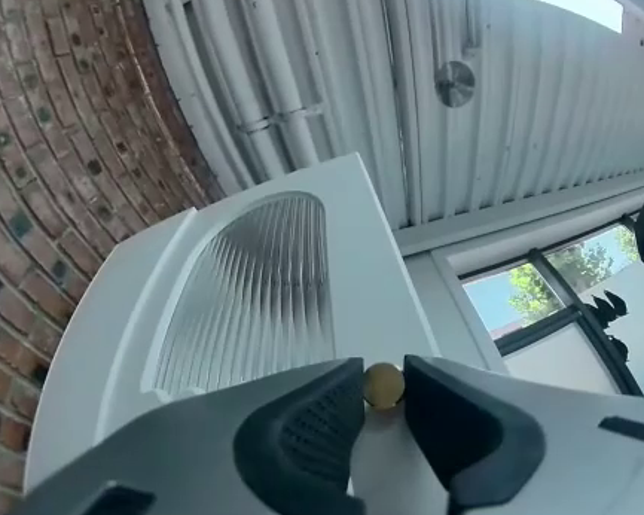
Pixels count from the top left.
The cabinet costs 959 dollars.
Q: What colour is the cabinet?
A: White
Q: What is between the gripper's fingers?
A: A small round brass-coloured knob
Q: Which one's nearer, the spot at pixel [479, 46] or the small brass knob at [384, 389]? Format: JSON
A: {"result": "small brass knob at [384, 389]"}
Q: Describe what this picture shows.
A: A gripper with dark fingers is closed around a small round knob on a white cabinet with an arched ribbed glass panel, with a brick wall, a corrugated ceiling and windows behind it.
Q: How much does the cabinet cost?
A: The cabinet costs 959 dollars.
